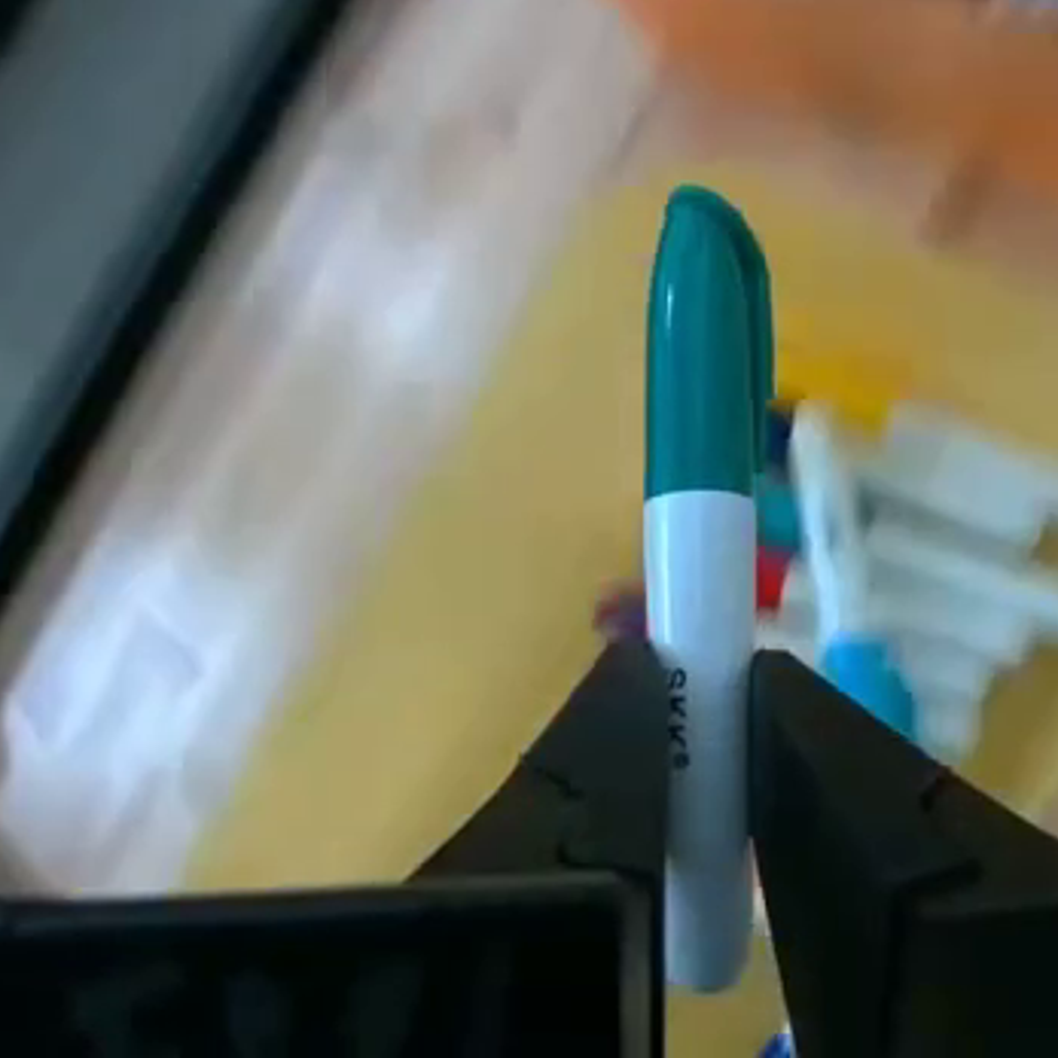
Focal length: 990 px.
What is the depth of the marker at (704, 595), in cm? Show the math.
True size ≈ 8.7 cm
Edges: (698, 989), (711, 193)
Apparent size = sqrt((711 - 698)^2 + (989 - 193)^2) = 796 px
Distance from the camera = focal length * true size / apparent size = 990 * 8.7 / 796 = 10.8 cm
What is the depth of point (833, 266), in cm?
24.6
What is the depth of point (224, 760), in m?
0.290
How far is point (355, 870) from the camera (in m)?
0.260
